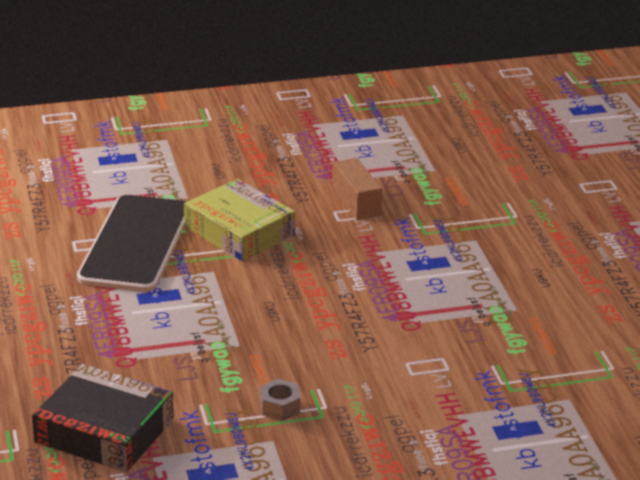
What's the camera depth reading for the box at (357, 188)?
5.9 ft

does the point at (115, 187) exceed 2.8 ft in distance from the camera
yes

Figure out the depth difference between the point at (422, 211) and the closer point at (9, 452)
1.1 ft

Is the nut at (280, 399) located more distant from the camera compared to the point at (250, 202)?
no

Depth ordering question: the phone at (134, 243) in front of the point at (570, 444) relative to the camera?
no

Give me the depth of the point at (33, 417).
4.9 ft

